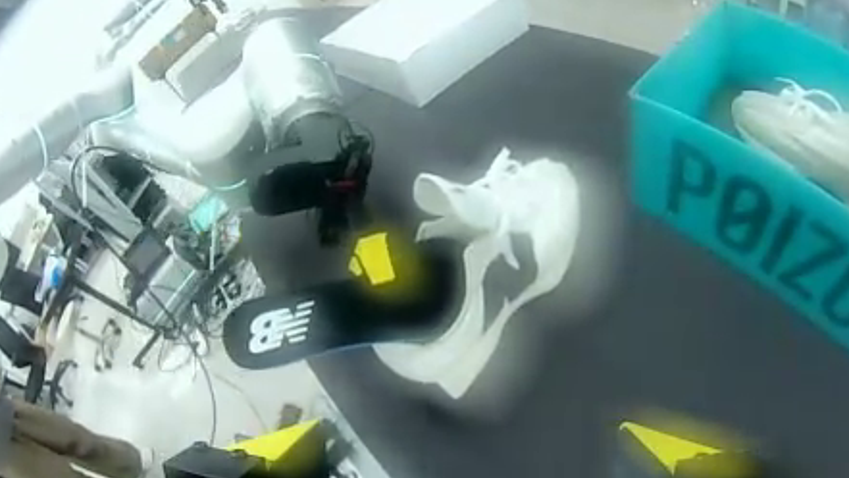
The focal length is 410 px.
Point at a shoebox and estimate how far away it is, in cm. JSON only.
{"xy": [772, 211], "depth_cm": 27.2}
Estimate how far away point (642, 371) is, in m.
0.358
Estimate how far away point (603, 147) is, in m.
0.495
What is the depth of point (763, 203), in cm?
27.6
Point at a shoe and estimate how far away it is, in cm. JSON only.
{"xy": [524, 205], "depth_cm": 39.4}
